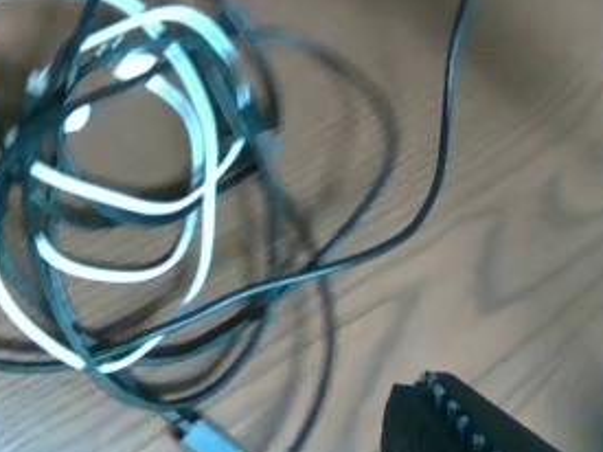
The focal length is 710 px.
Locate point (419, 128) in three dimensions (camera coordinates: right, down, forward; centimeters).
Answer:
(6.7, -5.7, 42.7)

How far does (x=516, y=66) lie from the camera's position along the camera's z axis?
49.7 cm

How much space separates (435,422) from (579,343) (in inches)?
16.60

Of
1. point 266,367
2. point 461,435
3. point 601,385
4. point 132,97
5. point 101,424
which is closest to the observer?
point 461,435

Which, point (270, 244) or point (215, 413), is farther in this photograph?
point (270, 244)

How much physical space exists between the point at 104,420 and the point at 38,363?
36mm

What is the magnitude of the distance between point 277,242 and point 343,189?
0.177ft

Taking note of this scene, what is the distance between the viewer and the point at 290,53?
0.37 metres

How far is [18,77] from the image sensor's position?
10.90 inches

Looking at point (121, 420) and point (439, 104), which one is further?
point (439, 104)

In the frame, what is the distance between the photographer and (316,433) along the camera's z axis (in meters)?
0.34

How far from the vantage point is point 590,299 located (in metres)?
0.50

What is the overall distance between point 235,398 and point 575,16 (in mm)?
405

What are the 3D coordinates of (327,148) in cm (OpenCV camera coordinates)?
(1.2, -4.1, 37.8)

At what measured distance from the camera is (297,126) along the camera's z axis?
0.37 m

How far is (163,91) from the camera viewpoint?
31.7cm

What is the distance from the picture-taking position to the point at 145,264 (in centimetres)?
30.3

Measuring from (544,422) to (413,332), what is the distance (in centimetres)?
11.4

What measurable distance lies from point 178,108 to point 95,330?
107 millimetres

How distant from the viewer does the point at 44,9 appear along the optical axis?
28.8 centimetres

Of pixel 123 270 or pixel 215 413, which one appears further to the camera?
pixel 215 413

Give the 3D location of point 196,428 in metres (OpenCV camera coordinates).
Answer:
(-0.044, 0.082, 0.295)

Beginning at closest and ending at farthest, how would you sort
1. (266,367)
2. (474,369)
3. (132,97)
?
(132,97) → (266,367) → (474,369)
